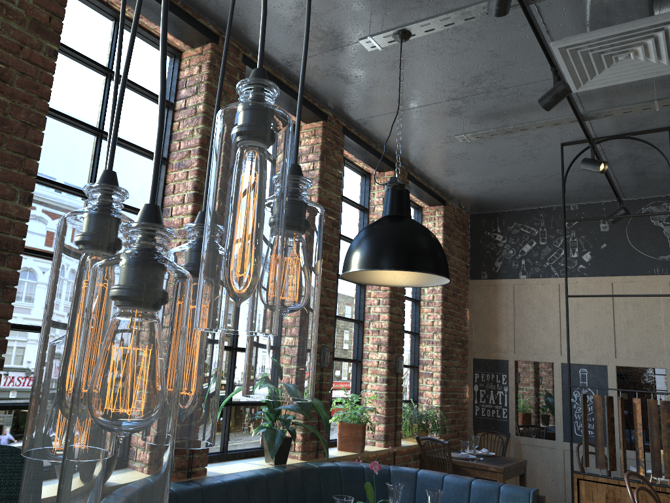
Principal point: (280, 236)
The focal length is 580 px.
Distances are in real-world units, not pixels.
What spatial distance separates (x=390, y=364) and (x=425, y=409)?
2.98ft

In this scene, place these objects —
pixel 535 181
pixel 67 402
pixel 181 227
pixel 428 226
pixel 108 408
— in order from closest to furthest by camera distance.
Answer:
pixel 108 408
pixel 67 402
pixel 181 227
pixel 535 181
pixel 428 226

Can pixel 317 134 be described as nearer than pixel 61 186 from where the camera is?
No

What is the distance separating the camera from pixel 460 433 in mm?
6087

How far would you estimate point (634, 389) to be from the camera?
548cm

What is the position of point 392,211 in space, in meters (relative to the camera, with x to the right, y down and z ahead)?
(0.55, -0.12, 2.81)

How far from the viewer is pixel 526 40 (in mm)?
3297

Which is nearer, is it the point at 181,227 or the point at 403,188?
the point at 403,188

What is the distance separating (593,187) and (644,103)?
7.12 feet

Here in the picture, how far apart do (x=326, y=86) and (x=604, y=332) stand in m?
3.92

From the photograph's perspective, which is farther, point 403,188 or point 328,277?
point 328,277

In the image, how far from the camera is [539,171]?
532cm

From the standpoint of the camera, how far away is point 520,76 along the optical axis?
3690 millimetres

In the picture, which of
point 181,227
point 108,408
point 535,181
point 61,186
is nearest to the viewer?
point 108,408

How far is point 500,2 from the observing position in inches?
94.4

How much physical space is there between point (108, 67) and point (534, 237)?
16.5 ft

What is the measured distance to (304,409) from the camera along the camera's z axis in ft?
10.9

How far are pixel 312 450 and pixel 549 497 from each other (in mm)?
3264

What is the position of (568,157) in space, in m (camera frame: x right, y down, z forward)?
(2.47, -0.68, 4.93)

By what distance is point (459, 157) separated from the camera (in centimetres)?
512

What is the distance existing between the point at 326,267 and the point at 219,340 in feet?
11.6

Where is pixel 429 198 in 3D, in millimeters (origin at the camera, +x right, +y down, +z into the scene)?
(1547, -392, 5979)

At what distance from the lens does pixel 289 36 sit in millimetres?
3430
